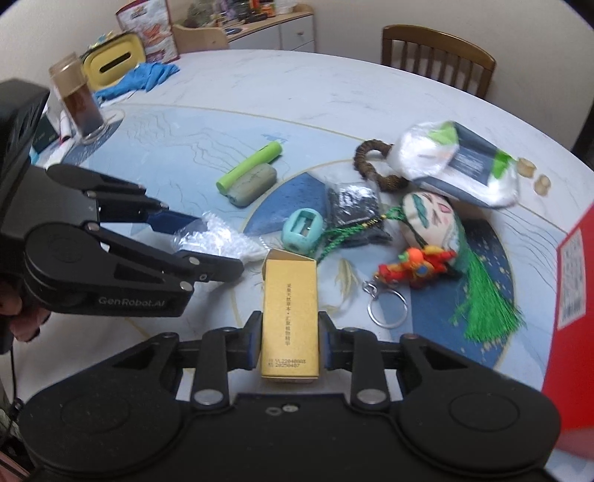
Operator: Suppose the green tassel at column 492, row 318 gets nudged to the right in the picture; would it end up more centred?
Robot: no
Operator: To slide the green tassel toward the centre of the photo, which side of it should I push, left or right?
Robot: right
